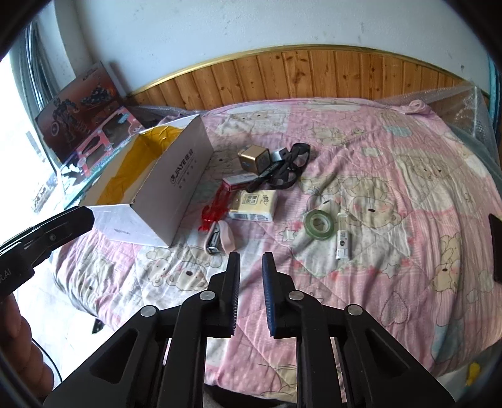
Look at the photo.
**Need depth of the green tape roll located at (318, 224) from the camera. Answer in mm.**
Roughly 296mm.

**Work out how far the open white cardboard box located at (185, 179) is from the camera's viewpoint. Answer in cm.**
Roughly 39.2cm.

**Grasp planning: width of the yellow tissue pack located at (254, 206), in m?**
Roughly 0.050m.

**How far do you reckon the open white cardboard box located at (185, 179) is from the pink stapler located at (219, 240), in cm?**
Roughly 16.2cm.

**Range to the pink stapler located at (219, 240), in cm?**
Roughly 31.5cm.

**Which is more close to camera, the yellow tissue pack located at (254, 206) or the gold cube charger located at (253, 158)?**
The yellow tissue pack.

